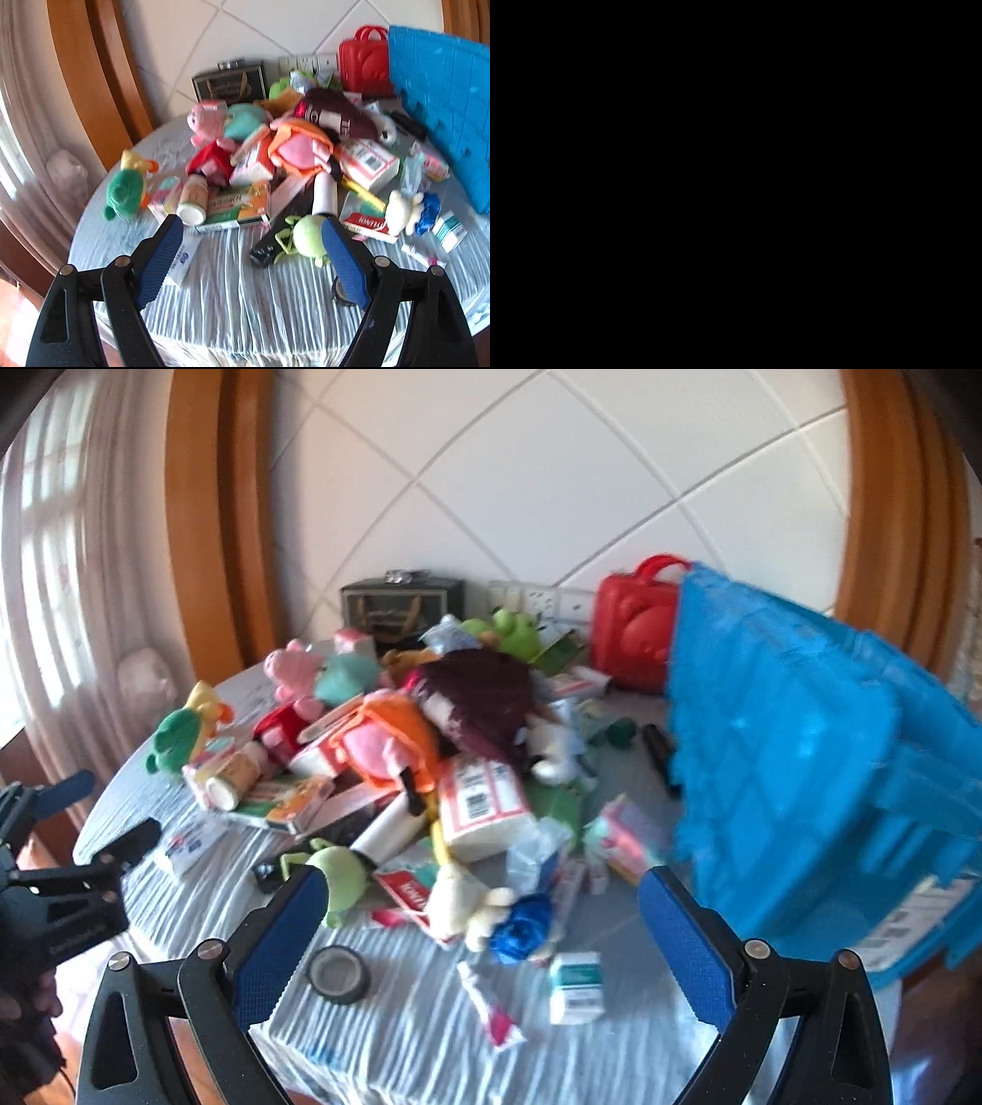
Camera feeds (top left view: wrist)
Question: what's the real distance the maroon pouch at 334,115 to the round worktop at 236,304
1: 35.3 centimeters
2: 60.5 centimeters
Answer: 1: 35.3 centimeters

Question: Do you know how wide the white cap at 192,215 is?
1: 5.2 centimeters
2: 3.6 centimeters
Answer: 1: 5.2 centimeters

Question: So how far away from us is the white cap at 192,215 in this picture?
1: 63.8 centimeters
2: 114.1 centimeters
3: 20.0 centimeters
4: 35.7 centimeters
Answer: 4: 35.7 centimeters

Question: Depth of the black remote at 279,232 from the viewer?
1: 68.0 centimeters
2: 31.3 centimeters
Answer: 2: 31.3 centimeters

